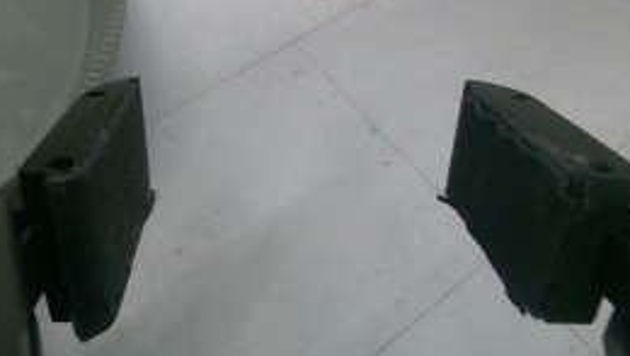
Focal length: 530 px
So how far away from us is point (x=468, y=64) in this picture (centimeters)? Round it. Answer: 18
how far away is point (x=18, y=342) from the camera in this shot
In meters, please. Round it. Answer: 0.05
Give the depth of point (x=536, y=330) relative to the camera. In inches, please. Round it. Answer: 6
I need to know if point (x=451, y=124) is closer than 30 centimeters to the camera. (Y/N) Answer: Y.
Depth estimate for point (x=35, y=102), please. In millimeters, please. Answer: 157
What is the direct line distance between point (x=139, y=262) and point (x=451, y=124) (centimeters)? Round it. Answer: 10
